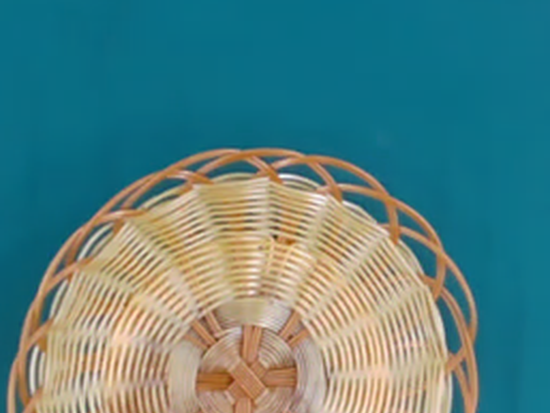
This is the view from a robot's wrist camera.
Give me the range from the camera to pixel (x=411, y=172).
(A) 49.5 cm
(B) 31.7 cm
(A)

Quick check: how far is pixel (x=482, y=182) from pixel (x=28, y=197)?
(A) 47.9 cm
(B) 22.9 cm
(C) 10.9 cm
(B)

I'd like to know the distance between pixel (x=411, y=172) and pixel (x=313, y=48).
(A) 8.0 cm
(B) 17.2 cm
(A)

What's the depth of pixel (x=313, y=48) in this frame?
(A) 48.9 cm
(B) 183.4 cm
(C) 94.7 cm
(A)

Depth estimate for pixel (x=469, y=185), please.
(A) 102.9 cm
(B) 50.1 cm
(B)

Find the distance between pixel (x=326, y=150) and the camera.
(A) 29.2 cm
(B) 17.6 cm
(C) 48.6 cm
(D) 80.9 cm
(C)

